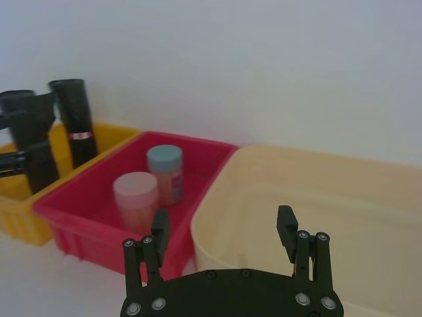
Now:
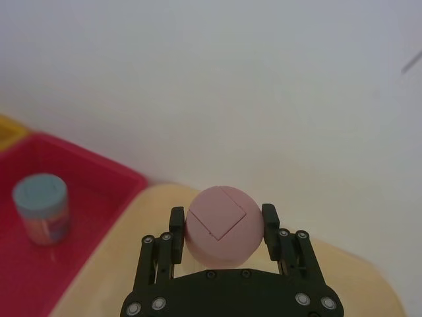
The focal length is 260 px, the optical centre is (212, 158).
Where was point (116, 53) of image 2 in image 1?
[204, 48]
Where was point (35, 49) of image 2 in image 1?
[145, 69]
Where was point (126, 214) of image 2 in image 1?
[228, 165]
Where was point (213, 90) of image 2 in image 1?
[280, 48]
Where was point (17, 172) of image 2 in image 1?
[137, 160]
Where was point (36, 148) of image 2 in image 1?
[148, 142]
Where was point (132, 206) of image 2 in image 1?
[231, 161]
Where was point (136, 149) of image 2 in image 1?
[223, 126]
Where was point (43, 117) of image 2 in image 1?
[147, 124]
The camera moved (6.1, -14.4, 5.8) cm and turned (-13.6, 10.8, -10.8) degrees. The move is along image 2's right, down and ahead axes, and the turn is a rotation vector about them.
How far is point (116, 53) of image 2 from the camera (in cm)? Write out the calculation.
In image 1: (204, 48)
Lens distortion: small
Without the rotation = (204, 48) rotated by (13.6, -10.8, 10.8) degrees = (180, -42)
Disparity in y = -42 - 53 = -95 px
Pixels from centre = -42 - 158 = -200 px
Depth = (focal length * move down - pixels from centre * move ahead) / disparity = (260 * (-14.4) - (-200) * 5.8) / (-95) = (-3744 - (-1160)) / (-95) = -2584 / (-95) = 27.2 cm
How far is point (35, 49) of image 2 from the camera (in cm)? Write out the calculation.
In image 1: (145, 69)
Lens distortion: small
Without the rotation = (145, 69) rotated by (13.6, -10.8, 10.8) degrees = (105, -36)
Disparity in y = -36 - 49 = -85 px
Pixels from centre = -36 - 158 = -194 px
Depth = (focal length * move down - pixels from centre * move ahead) / disparity = (260 * (-14.4) - (-194) * 5.8) / (-85) = (-3744 - (-1125.2)) / (-85) = -2618.8 / (-85) = 30.8 cm
